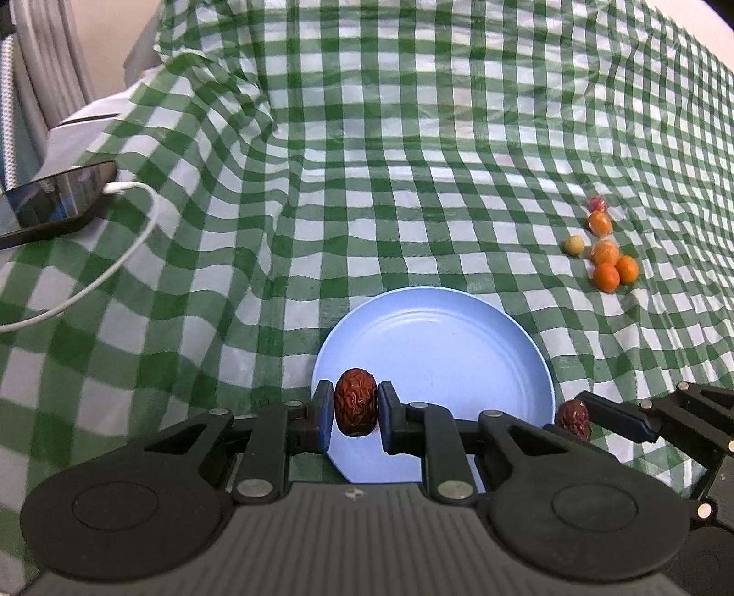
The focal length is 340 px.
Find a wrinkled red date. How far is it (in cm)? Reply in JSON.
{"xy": [355, 392], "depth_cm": 13.5}
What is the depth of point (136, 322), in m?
0.20
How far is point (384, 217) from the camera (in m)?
0.40
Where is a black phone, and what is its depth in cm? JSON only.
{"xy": [75, 193], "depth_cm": 17.5}
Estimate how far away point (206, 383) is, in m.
0.23
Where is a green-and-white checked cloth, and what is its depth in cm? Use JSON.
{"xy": [332, 156], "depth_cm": 48.8}
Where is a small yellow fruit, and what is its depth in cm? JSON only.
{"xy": [574, 243], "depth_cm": 37.2}
